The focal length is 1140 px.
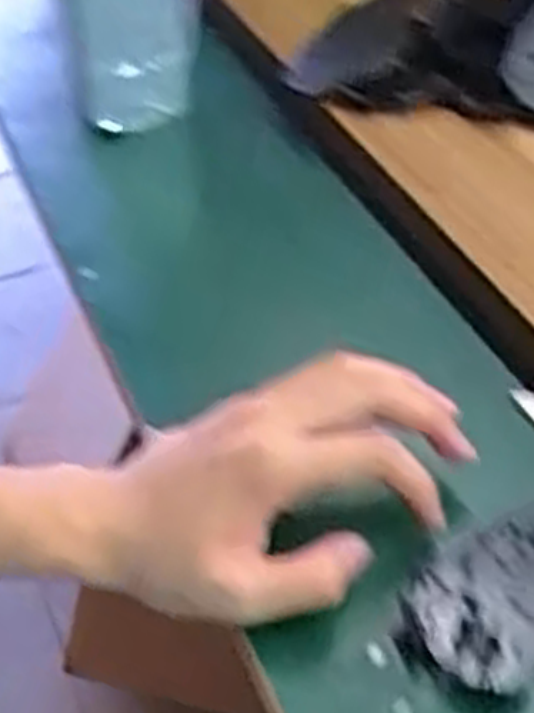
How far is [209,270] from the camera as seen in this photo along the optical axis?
60.7cm

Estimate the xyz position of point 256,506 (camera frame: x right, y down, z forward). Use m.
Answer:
(-0.004, 0.058, 0.440)

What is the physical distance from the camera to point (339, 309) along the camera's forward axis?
0.561m

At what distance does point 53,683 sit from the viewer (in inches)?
48.49

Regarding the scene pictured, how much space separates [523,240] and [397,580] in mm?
196

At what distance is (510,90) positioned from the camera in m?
0.660

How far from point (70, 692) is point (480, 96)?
32.69 inches

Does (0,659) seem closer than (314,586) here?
No

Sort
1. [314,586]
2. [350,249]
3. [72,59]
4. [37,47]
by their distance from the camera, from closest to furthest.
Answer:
[314,586]
[350,249]
[72,59]
[37,47]

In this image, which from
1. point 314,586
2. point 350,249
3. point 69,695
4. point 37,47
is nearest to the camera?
point 314,586

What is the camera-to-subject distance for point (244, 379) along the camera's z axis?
515 millimetres

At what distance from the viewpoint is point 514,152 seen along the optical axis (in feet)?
2.075

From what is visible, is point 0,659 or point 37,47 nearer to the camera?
point 37,47

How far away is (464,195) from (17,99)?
1.048ft

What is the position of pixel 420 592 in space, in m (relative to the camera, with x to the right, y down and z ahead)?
(0.061, 0.094, 0.458)

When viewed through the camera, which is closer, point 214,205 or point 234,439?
point 234,439

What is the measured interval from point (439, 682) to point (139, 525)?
0.128 metres

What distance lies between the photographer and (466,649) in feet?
1.445

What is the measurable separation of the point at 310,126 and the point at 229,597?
33.7cm

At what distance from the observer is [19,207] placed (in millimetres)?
1903

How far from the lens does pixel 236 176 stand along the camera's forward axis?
675mm

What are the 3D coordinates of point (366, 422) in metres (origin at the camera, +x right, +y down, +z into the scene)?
(0.040, 0.026, 0.461)

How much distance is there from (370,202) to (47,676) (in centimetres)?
80.4
